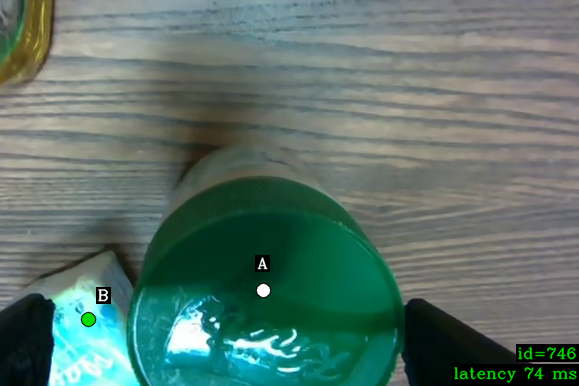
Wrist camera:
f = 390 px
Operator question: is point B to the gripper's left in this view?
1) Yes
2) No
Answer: 1
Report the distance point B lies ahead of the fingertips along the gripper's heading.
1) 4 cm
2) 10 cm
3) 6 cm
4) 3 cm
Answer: 1
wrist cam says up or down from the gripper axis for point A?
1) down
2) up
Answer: 2
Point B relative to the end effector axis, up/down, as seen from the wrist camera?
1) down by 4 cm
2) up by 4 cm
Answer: 1
